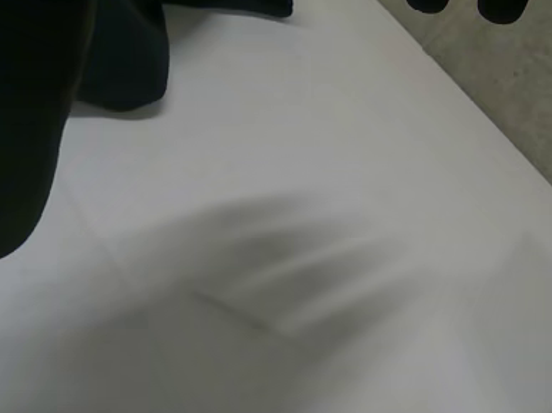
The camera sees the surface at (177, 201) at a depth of 10 inches.
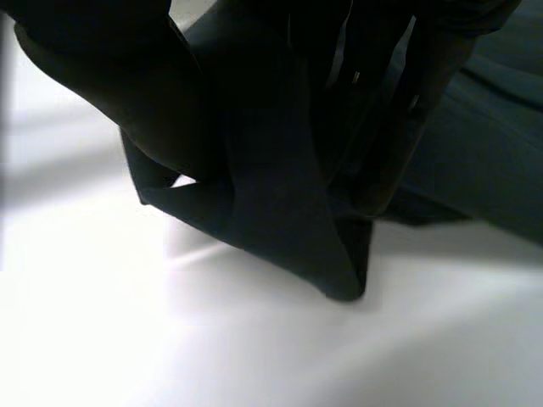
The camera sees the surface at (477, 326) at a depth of 8 inches.
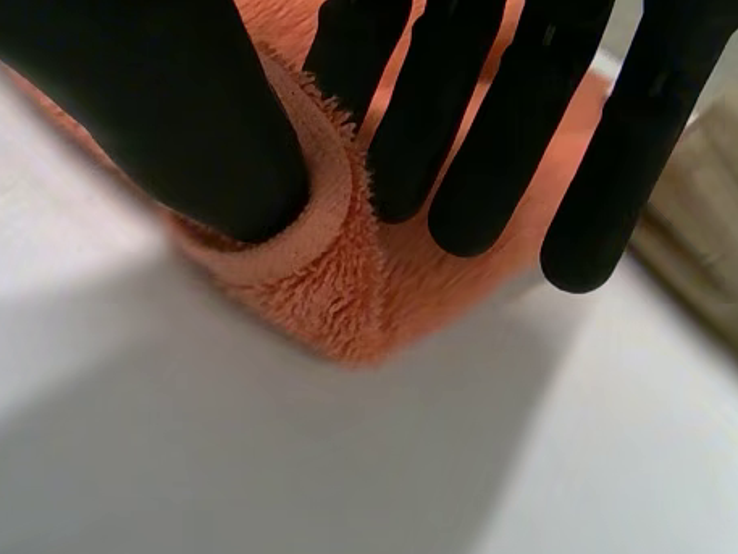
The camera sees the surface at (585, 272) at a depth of 5 inches.
